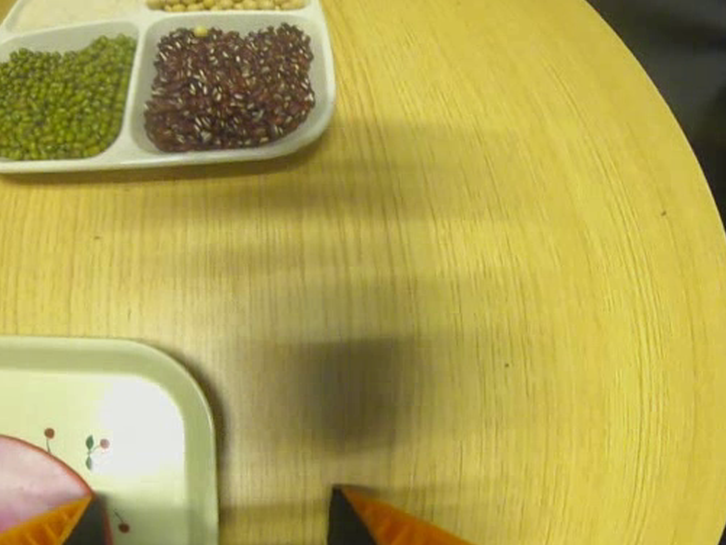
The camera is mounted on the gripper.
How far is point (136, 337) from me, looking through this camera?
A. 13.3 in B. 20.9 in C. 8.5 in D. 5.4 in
D. 5.4 in
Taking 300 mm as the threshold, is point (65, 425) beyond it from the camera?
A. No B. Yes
A. No
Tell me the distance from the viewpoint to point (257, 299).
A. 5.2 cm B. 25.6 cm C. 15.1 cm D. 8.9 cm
C. 15.1 cm
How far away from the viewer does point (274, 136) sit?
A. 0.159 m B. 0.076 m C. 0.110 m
A. 0.159 m
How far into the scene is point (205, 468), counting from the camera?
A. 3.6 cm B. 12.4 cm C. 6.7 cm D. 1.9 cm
B. 12.4 cm
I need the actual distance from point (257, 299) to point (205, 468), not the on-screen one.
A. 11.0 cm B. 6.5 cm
B. 6.5 cm
